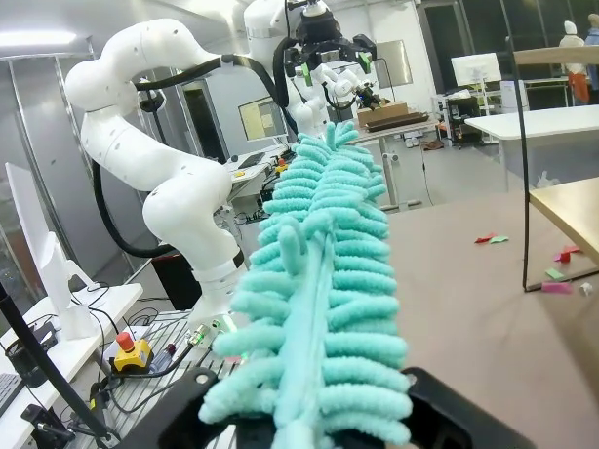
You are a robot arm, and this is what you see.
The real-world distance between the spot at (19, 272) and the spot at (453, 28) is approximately 699 cm.
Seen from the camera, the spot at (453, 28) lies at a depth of 520 cm.
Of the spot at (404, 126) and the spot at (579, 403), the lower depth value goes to the spot at (579, 403).
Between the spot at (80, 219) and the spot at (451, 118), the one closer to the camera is the spot at (80, 219).
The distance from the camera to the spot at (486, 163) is 369 cm.
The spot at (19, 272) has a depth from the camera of 204 cm.
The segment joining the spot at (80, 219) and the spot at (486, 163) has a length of 444 cm.
